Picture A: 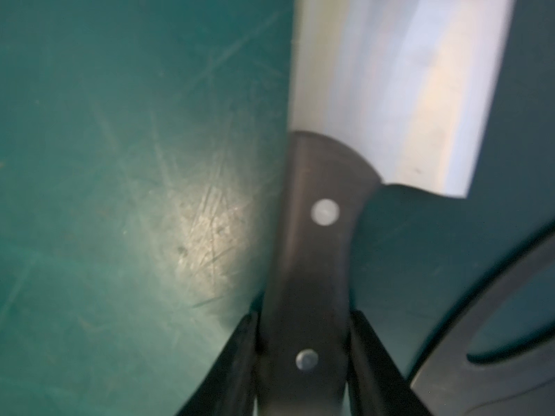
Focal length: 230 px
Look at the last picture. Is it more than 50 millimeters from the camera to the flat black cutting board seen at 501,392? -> yes
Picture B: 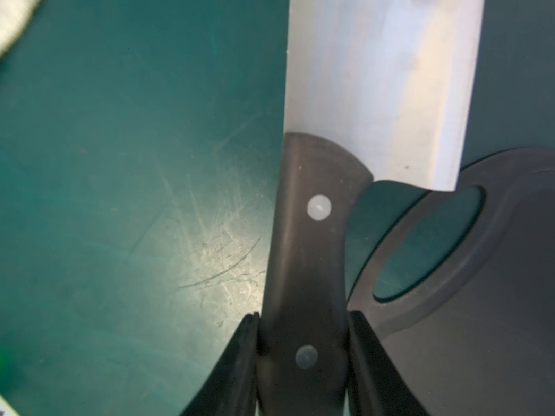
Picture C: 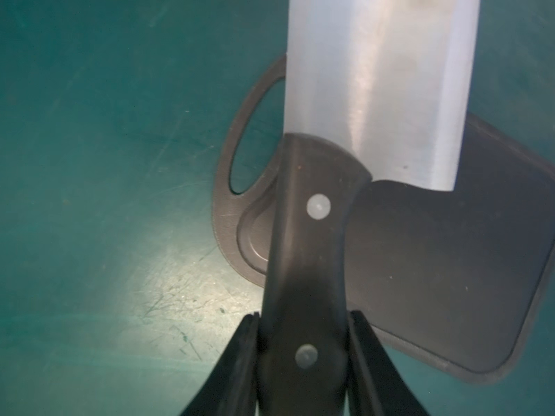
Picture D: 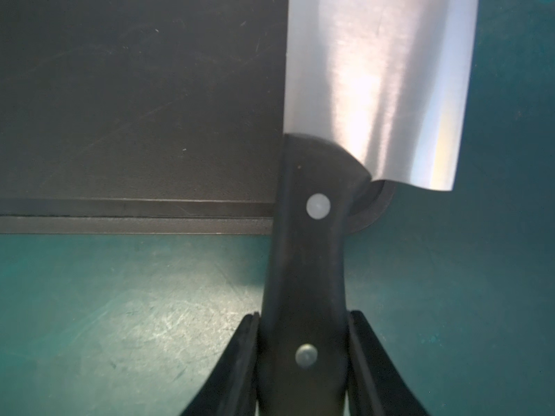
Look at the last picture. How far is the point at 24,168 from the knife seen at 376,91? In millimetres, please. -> From the point at 24,168 to the knife seen at 376,91 it is 203 millimeters.
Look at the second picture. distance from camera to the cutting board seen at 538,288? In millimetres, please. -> The estimated depth of the cutting board seen at 538,288 from the camera is 147 millimeters.
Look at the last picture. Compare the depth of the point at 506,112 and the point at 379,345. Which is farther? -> Of the point at 506,112 and the point at 379,345, the one with the larger depth is the point at 506,112.
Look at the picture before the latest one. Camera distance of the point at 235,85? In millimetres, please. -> Measured from the camera, the point at 235,85 is 191 millimeters away.
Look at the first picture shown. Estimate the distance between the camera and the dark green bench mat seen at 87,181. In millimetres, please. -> The dark green bench mat seen at 87,181 lies at roughly 84 millimeters from the camera.
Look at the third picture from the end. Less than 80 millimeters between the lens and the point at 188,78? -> no
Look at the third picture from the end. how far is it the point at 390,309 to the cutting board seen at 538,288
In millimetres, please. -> The distance of the point at 390,309 from the cutting board seen at 538,288 is about 100 millimeters.
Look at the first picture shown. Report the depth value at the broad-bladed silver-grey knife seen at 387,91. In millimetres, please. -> The z-distance from the camera to the broad-bladed silver-grey knife seen at 387,91 is 67 millimeters.
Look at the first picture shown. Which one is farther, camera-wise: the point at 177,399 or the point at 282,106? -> Comparing the point at 282,106 and the point at 177,399, the more distant object is the point at 177,399.
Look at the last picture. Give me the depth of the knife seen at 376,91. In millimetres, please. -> The picture puts the knife seen at 376,91 at a depth of 80 millimeters.
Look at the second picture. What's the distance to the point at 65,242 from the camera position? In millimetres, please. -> The distance from the camera to the point at 65,242 is 177 millimeters.
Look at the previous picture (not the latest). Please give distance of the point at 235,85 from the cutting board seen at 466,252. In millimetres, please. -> The 3D distance between the point at 235,85 and the cutting board seen at 466,252 comes to 245 millimeters.
